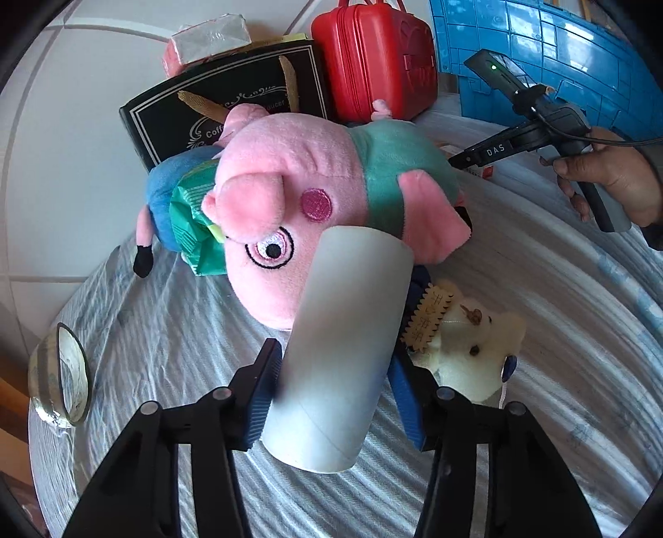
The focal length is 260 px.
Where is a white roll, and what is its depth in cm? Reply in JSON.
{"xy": [339, 350], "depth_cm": 9.0}
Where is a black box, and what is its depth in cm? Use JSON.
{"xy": [162, 126], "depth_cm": 19.4}
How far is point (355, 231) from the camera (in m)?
0.104
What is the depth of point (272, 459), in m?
0.115
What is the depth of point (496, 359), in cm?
9.7
